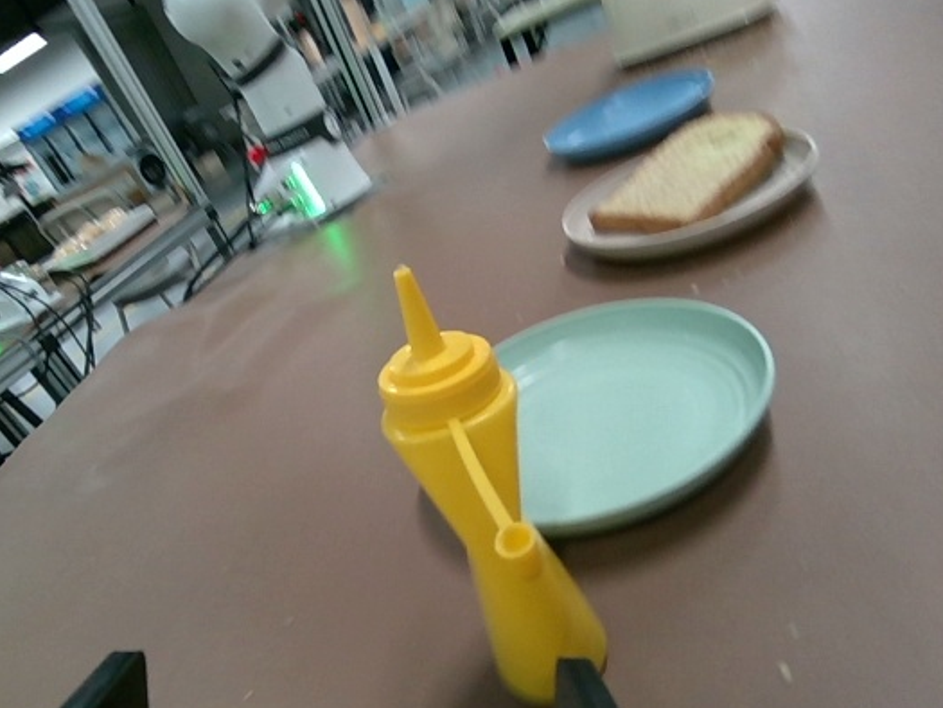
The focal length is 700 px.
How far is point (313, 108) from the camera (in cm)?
109.4
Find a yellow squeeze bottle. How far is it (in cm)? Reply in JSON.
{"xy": [444, 387], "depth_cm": 20.6}
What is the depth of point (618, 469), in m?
0.358
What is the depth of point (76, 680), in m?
0.416
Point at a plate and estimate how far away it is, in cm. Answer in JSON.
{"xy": [643, 392], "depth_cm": 40.3}
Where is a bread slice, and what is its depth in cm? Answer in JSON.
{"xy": [696, 173], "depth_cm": 57.2}
